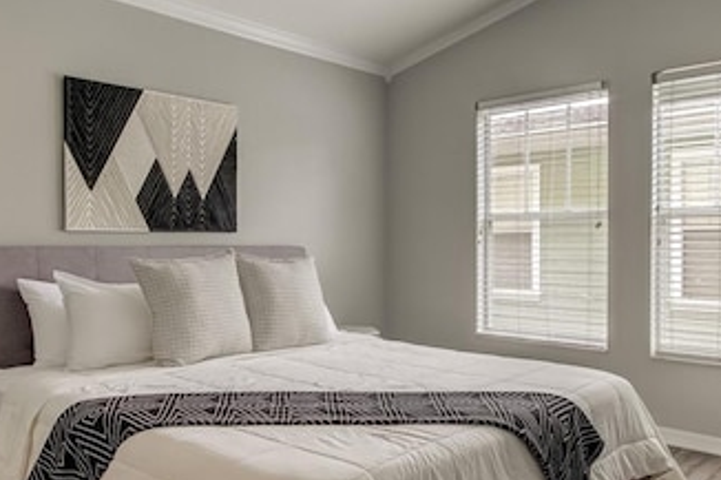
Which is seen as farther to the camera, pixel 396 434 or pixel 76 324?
pixel 76 324

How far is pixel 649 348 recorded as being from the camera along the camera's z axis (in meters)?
3.92

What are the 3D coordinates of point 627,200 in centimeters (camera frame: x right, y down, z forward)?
(162, -24, 401)

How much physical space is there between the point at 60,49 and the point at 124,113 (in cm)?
43

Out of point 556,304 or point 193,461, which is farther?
point 556,304

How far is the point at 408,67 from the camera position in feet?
17.2

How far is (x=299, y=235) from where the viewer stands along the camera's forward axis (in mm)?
4722

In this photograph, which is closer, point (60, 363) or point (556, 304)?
point (60, 363)

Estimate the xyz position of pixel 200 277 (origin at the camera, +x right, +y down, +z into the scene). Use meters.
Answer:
(-0.77, 0.18, 3.26)

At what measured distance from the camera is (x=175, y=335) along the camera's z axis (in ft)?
10.1

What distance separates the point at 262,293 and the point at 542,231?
1.99 metres

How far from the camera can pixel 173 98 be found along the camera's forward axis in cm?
394

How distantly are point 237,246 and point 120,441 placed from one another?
226 cm

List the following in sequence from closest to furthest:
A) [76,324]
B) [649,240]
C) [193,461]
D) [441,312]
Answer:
[193,461], [76,324], [649,240], [441,312]

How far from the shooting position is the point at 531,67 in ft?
14.6

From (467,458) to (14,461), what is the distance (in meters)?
1.75

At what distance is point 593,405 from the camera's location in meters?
2.52

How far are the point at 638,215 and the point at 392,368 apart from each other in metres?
1.94

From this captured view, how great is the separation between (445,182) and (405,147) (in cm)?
50

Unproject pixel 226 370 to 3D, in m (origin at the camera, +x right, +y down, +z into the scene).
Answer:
(-0.58, 0.58, 2.96)

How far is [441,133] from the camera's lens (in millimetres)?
5009

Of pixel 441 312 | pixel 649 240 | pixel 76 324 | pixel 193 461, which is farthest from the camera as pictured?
pixel 441 312

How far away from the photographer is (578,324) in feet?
14.0
